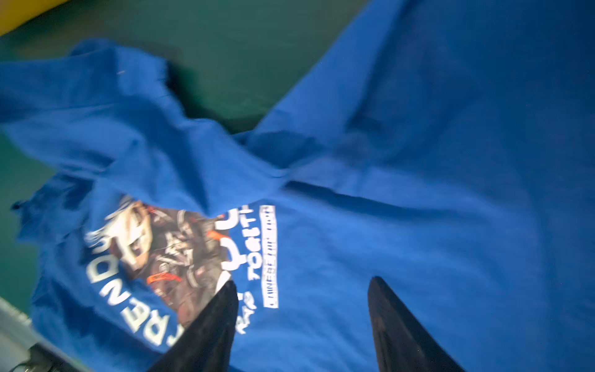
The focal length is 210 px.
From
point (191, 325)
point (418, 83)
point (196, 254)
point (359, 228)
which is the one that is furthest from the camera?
point (196, 254)

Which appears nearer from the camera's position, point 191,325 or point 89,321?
point 191,325

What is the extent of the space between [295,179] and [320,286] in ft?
0.29

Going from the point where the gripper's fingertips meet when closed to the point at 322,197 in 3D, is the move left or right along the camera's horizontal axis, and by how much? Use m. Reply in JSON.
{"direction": "right", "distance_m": 0.021}

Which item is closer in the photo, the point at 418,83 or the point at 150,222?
the point at 418,83

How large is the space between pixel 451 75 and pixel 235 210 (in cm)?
19.1

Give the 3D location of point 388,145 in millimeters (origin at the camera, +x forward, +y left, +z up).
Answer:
(148, -65, 22)

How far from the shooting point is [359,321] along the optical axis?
0.17m

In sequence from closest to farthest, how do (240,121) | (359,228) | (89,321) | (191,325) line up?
(191,325)
(359,228)
(240,121)
(89,321)

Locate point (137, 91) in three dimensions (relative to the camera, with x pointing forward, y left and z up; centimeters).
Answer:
(18.8, 14.5, 7.3)

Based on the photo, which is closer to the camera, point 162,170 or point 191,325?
point 191,325

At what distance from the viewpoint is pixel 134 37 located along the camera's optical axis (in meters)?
0.21

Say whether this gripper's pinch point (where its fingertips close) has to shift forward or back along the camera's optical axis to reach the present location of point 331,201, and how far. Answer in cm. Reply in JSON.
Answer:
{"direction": "forward", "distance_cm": 7.1}

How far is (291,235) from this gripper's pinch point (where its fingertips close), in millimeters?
86

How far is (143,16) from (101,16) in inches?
2.44

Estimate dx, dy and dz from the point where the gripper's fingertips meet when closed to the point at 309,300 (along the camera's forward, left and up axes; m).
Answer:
(0.087, -0.011, -0.049)

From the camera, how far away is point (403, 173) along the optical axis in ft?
0.48

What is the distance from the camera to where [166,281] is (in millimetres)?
234

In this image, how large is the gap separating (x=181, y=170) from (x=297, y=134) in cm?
10.6

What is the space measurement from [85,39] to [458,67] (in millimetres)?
356

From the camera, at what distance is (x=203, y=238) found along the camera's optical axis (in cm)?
21.2

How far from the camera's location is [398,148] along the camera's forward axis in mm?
146

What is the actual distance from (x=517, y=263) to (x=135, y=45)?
0.36 m

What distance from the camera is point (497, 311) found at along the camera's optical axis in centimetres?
13.8

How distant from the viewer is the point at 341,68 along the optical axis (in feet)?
0.47

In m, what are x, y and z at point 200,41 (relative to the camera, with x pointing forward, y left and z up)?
(0.186, 0.087, 0.114)

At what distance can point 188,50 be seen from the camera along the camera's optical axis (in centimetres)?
19.0
